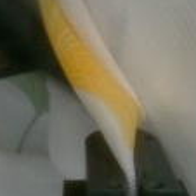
Give me the range from the camera to point (52, 14). I need it in cm.
Answer:
10.8 cm
Between point (85, 45) and point (35, 163), what's closest to the camera?
Answer:
point (85, 45)
What's the z-distance of point (96, 40) from the camera? I need it in cm.
Answer:
10.7 cm
For this image, determine the depth of point (2, 113). I need it in cm.
Answer:
16.9 cm
From where the camera stands, is point (96, 153) or point (193, 66) closer?
Answer:
point (96, 153)
